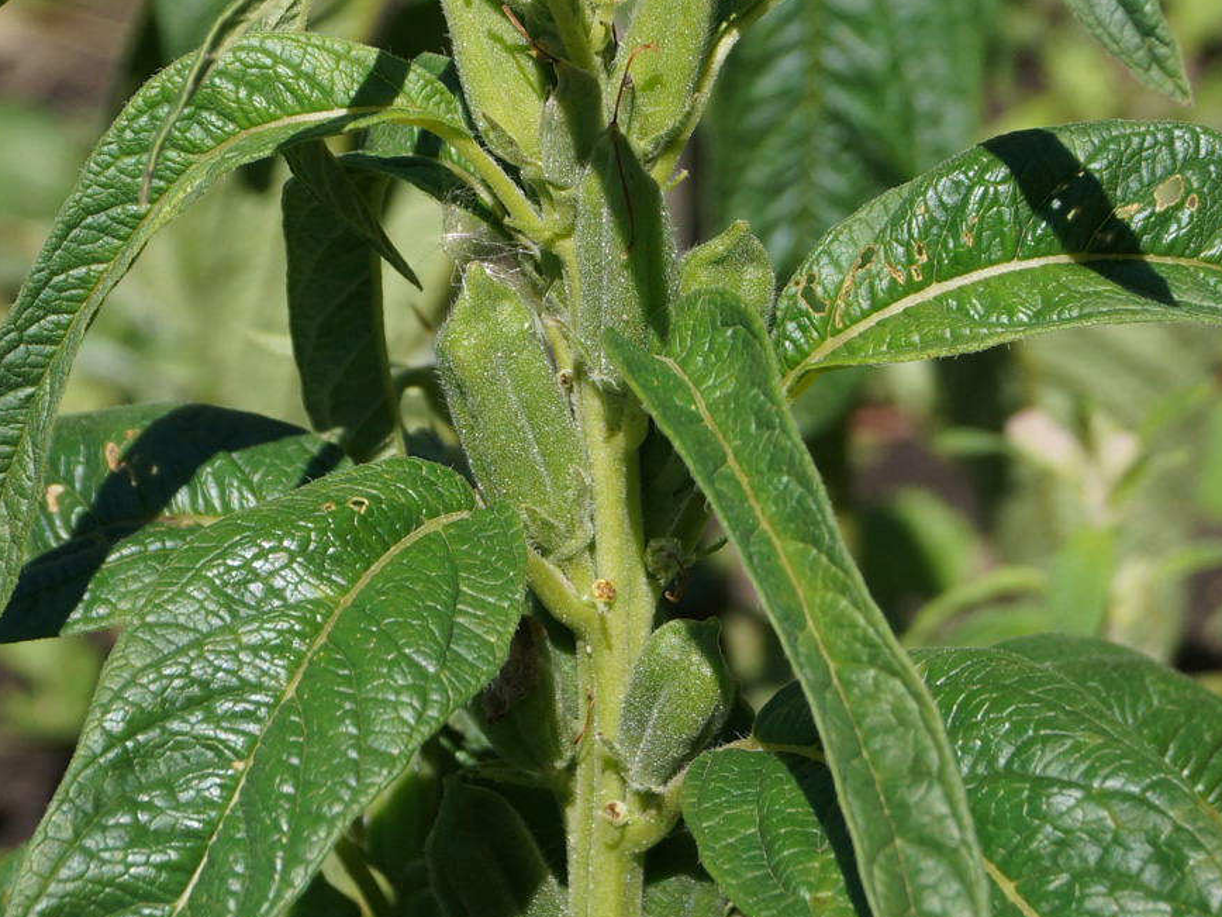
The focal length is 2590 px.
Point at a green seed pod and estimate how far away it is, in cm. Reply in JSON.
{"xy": [669, 19], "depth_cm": 22.9}
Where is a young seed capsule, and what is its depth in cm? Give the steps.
Position in the image: (514, 413)
Opposite edges: (465, 271), (565, 558)
Size in the image = √((565 - 465)² + (558 - 271)²) = 304 px
True size ≈ 2.8 cm
Depth = focal length · true size / size in the image = 2590 · 2.8 / 304 = 23.9 cm
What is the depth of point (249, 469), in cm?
26.7
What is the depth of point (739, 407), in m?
0.215
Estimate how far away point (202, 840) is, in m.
0.209
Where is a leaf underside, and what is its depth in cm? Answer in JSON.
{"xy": [99, 258], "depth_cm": 22.3}
